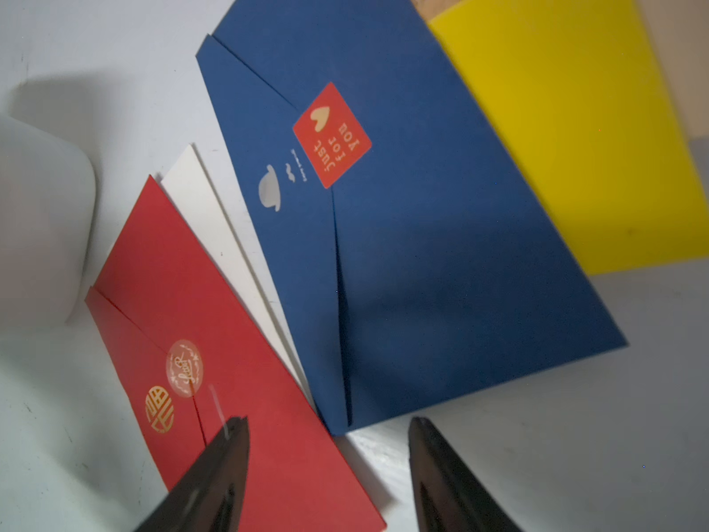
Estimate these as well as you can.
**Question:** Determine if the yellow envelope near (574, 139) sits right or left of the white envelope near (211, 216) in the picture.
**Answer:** right

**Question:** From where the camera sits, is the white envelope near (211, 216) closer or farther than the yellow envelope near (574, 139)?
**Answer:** farther

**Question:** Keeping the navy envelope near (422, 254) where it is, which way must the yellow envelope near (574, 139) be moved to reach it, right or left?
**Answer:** left

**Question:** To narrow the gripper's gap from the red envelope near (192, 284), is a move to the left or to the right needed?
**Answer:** left

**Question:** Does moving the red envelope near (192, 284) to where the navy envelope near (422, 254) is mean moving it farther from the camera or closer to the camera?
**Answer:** closer

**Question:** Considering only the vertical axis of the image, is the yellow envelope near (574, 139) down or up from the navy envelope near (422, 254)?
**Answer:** up

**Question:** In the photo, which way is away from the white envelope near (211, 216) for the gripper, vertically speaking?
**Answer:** down

